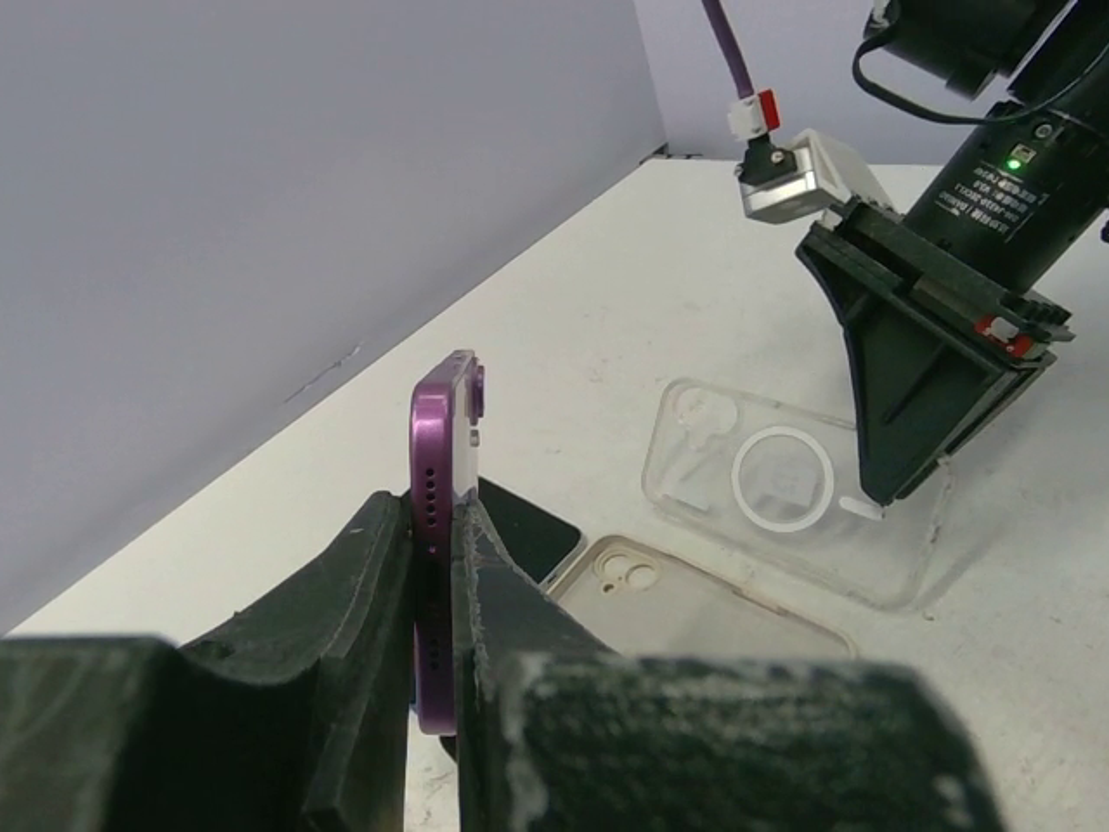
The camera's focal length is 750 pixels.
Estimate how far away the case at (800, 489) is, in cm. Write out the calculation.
Real span ~ 17.7 cm
Opposite edges: (655, 430), (935, 545)
Span in the image = sqrt((935 - 655)**2 + (545 - 430)**2) = 303 px
Depth = focal length * real span / span in the image = 750 * 17.7 / 303 = 43.8 cm
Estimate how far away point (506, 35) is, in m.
0.741
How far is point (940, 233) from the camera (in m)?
0.300
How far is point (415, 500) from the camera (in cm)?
12.6
